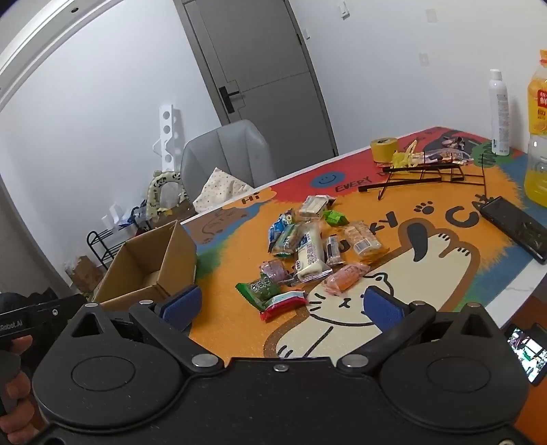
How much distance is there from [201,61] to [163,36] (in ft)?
1.405

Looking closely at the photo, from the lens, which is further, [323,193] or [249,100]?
[249,100]

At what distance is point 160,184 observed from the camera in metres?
1.704

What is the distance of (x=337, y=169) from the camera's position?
2.306 feet

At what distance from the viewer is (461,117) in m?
0.697

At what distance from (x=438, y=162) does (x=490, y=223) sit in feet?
0.880

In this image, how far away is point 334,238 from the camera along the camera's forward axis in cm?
42.5

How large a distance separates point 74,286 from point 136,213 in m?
1.448

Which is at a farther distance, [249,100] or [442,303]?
[249,100]

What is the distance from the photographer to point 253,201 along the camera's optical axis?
28.01 inches

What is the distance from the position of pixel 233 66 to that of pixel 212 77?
19.1cm

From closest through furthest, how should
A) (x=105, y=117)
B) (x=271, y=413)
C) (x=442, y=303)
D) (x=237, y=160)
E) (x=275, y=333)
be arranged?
1. (x=271, y=413)
2. (x=442, y=303)
3. (x=275, y=333)
4. (x=237, y=160)
5. (x=105, y=117)

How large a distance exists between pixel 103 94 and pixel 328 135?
2045mm

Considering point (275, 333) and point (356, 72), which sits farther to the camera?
point (356, 72)

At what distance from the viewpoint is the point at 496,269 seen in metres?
0.264

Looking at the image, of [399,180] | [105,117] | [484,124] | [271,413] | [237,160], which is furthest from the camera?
[105,117]

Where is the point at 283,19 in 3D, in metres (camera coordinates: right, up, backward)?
(0.026, 1.712, -1.616)

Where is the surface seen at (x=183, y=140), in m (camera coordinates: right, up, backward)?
(-0.803, 0.711, -1.945)

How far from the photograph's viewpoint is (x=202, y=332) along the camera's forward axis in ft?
1.195

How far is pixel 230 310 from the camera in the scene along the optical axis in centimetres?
38.7

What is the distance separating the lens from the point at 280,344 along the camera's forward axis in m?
0.308

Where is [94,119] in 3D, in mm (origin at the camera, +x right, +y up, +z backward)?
(-1611, 930, -1649)

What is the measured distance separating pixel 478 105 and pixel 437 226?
1.924 feet
